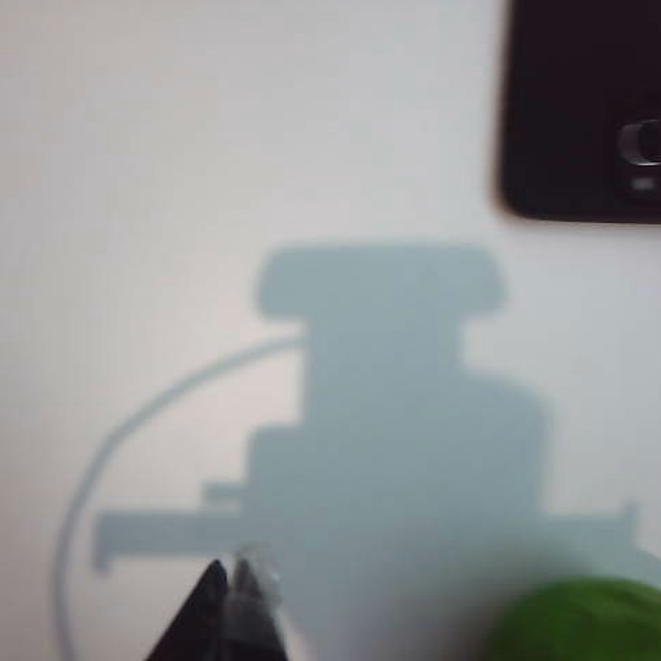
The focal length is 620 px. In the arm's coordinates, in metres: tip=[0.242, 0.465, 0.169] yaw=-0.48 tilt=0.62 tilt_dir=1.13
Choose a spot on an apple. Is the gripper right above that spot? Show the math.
Apple: at (607, 624)
Spot straight below the gripper: (278, 458)
Offset right in the picture ≈ 0.093 m
Offset up in the picture ≈ -0.036 m
Picture right, in the arm's axes = (cos(yaw), sin(yaw)) = (cos(-0.48), sin(-0.48)) = (0.887, -0.462)
Picture up, in the arm's axes = (-sin(yaw), cos(yaw)) = (0.462, 0.887)
Move = offset right * picture right + offset up * picture up = 0.093 * (0.887, -0.462) + (-0.036) * (0.462, 0.887) = (0.066, -0.075) m
Target = tip + move = (0.242, 0.465) + (0.066, -0.075) = (0.308, 0.390) m
Length of the move = sqrt(0.066^2 + (-0.075)^2) = 0.100 m
Lined up (within 0.02 m)? 0.100 >= 0.02, so no
